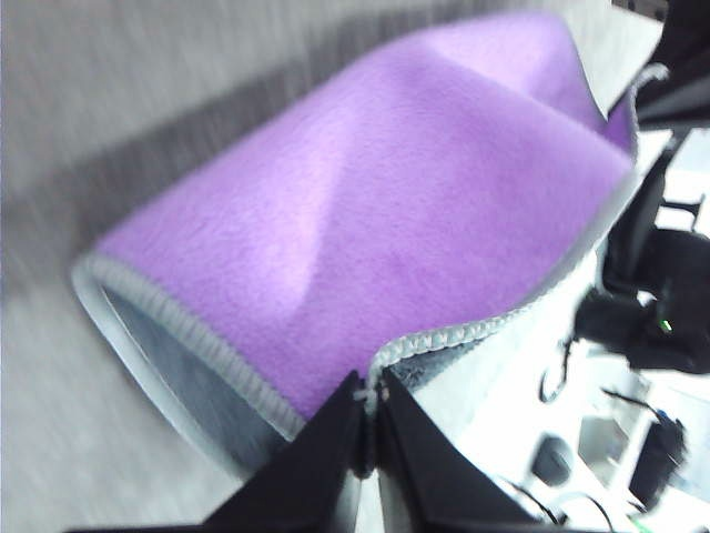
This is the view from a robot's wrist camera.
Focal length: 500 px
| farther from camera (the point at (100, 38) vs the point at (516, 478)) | the point at (516, 478) |
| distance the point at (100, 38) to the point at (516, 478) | 57.2 centimeters |
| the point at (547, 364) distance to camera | 54.0 centimeters |
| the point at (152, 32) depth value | 13.2 centimeters |
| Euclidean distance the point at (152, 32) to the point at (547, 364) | 50.5 centimeters |
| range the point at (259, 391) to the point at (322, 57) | 11.9 centimeters |
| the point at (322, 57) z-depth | 17.9 centimeters |
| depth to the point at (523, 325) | 44.2 centimeters |
